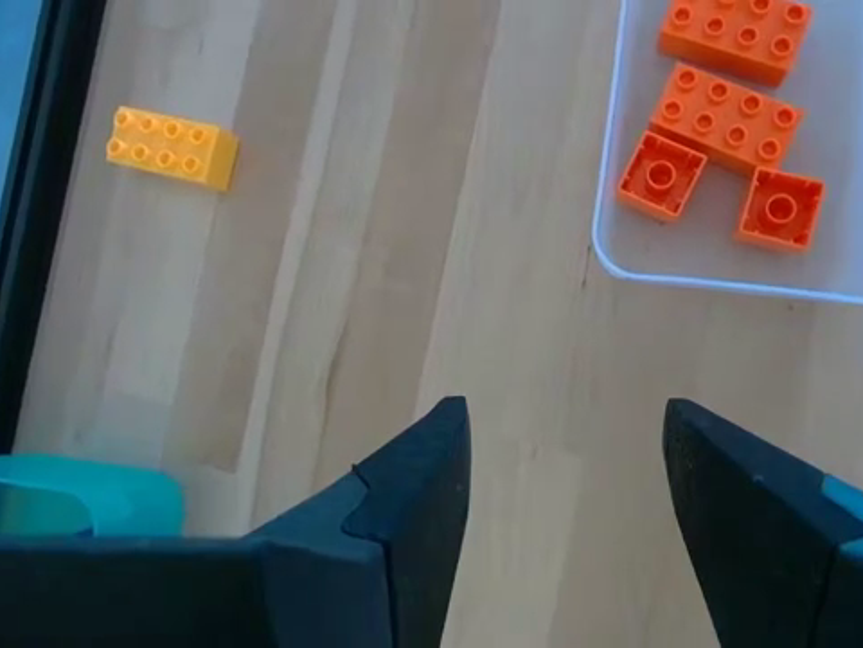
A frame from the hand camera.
**In the picture, if the four-stud red-orange block at (658,180) slid a little to the right, would the sideways gap between the four-stud red-orange block at (658,180) and the eight-stud orange block at (175,146) widen?**
yes

**Suppose a coordinate system puts the eight-stud orange block at (175,146) at a higher x than the four-stud red-orange block at (658,180). Toward which image side, right or left, does x increase?**
left

**Could the gripper sweep through the whole right half of the photo and hit the part of the teal bin at (90,506)?**
no

